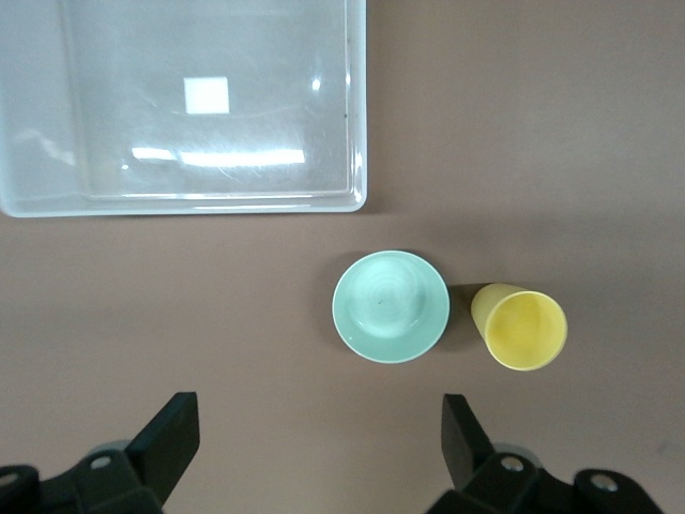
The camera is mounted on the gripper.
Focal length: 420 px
### To reach the bowl at (392, 306), does the box at (268, 63) need to go left or right, judging by the image?
right

### Going by the photo, to move the bowl at (392, 306) to where the cup is, would you go right or left?
right

### As seen in the frame, should the cup be carried up or down to reach the box at (268, 63)?
up

### which way does the bowl at (392, 306) move in the image to get to the box at (268, 63), up or down?
up

